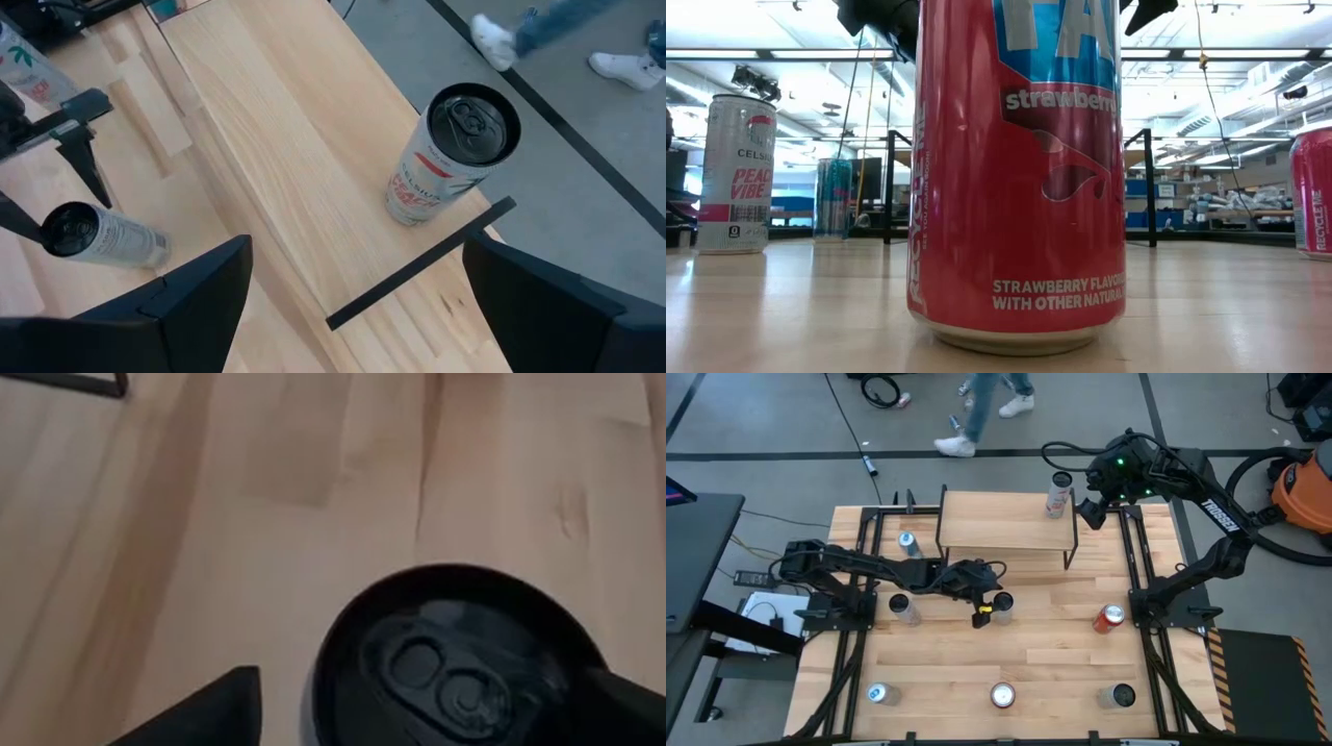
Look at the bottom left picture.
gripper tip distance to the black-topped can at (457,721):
0.2 inches
